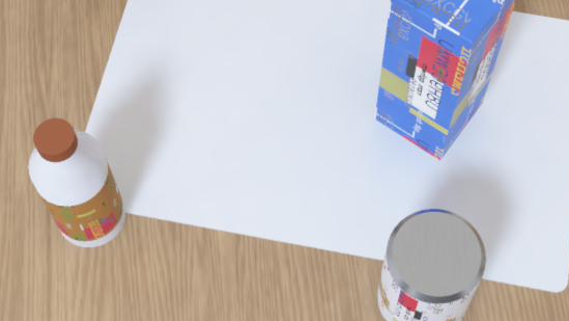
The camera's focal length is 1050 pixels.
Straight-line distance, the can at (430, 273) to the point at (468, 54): 0.162 m.
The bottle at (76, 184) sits 0.798 m from the camera.
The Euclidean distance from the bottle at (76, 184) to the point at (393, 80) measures 0.269 m.
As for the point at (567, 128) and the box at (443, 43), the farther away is the point at (567, 128).
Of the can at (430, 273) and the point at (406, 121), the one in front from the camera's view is the can at (430, 273).
